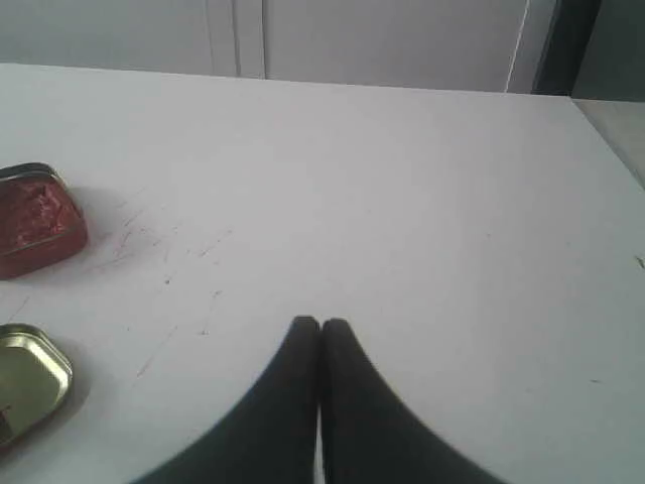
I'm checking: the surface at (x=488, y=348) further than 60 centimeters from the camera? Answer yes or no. no
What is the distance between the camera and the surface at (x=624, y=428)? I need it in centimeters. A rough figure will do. 27 centimeters
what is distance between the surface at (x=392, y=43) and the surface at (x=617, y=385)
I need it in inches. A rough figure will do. 24 inches
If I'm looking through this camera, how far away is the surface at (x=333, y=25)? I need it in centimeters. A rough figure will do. 77 centimeters
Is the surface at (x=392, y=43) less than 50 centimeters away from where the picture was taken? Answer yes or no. no
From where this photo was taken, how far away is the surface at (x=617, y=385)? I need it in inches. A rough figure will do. 12 inches
